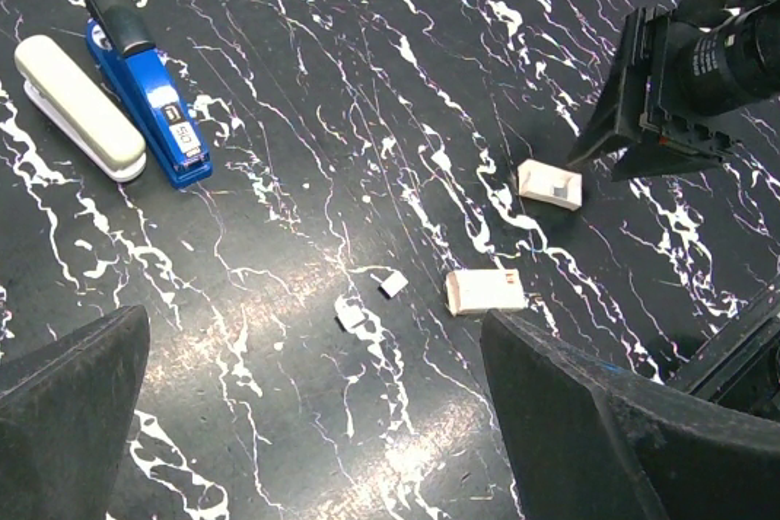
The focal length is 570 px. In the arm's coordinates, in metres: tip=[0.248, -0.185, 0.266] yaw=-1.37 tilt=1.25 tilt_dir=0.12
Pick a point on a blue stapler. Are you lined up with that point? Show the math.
Blue stapler: at (120, 42)
Where the gripper would land, going straight down: (220, 412)
Gap right in the image ≈ -0.090 m
Gap up in the image ≈ 0.234 m
Image right, in the arm's axes = (cos(yaw), sin(yaw)) = (cos(-1.37), sin(-1.37)) = (0.199, -0.980)
Image up, in the arm's axes = (-sin(yaw), cos(yaw)) = (0.980, 0.199)
Move = gap right · image right + gap up · image up = -0.090 · (0.199, -0.980) + 0.234 · (0.980, 0.199) = (0.211, 0.135) m
Goal = tip + move = (0.248, -0.185) + (0.211, 0.135) = (0.459, -0.050) m
Length of the move = √(0.211² + 0.135²) = 0.250 m
Lined up (within 0.02 m)? 0.250 ≥ 0.02, so no
